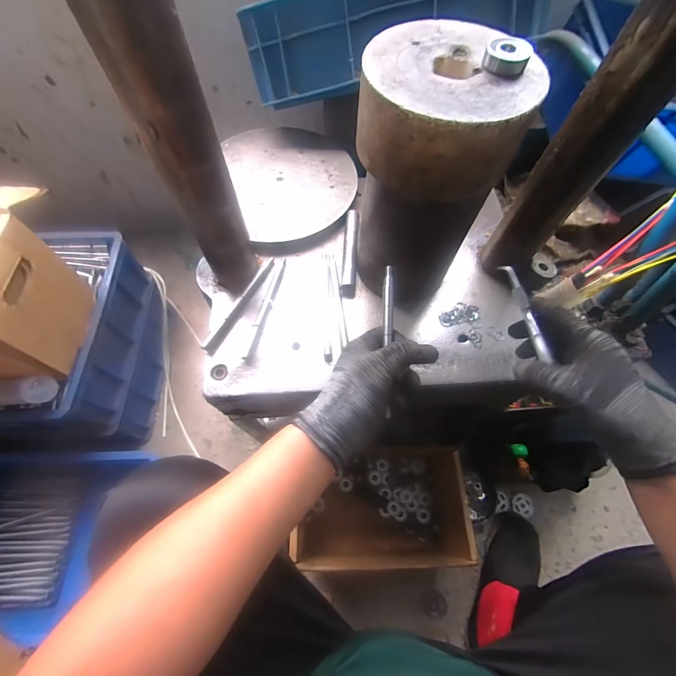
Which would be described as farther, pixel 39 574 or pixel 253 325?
pixel 39 574

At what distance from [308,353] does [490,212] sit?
1.252 ft

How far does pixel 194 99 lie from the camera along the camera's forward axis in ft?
0.873

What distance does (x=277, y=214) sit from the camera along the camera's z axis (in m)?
0.495

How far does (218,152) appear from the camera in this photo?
316mm

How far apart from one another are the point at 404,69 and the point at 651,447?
0.356 meters

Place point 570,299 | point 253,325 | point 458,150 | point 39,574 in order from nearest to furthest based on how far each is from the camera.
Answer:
point 458,150 → point 253,325 → point 570,299 → point 39,574

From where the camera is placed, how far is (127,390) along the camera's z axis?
0.709 metres

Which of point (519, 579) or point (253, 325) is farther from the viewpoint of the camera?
point (519, 579)

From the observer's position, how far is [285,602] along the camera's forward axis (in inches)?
14.59

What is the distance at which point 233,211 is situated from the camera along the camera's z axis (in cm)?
37.3

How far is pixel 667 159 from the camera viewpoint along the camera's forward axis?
0.434 metres

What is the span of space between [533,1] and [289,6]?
1.056ft

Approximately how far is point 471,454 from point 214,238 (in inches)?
27.35

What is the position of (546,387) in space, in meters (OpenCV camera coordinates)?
(0.188, 0.045, 0.291)

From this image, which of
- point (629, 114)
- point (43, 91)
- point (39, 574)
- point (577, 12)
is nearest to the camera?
point (629, 114)

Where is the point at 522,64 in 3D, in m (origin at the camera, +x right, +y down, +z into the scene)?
(0.143, -0.213, 0.251)

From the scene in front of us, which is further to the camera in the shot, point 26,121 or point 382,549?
point 26,121

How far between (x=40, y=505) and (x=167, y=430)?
0.315m

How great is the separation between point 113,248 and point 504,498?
101.9 centimetres

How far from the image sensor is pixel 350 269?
455 mm

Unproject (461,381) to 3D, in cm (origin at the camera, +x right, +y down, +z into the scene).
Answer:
(15.8, 5.6, 41.2)

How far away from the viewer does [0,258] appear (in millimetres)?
443
